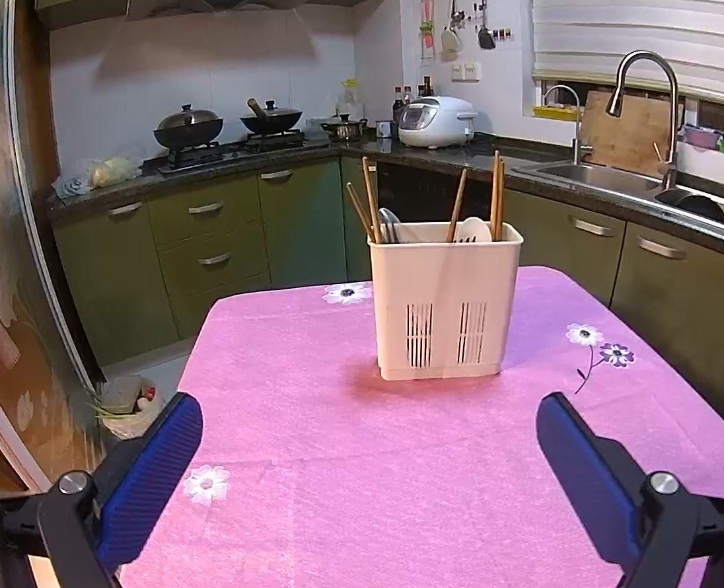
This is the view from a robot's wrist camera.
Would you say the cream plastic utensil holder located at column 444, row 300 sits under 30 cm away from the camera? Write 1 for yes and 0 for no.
0
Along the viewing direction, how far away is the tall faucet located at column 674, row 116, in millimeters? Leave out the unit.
877
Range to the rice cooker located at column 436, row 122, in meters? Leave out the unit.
1.46
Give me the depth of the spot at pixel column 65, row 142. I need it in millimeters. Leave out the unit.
1481
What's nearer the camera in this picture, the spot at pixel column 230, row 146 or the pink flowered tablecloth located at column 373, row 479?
pink flowered tablecloth located at column 373, row 479
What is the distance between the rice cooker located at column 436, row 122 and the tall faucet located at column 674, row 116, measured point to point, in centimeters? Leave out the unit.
89
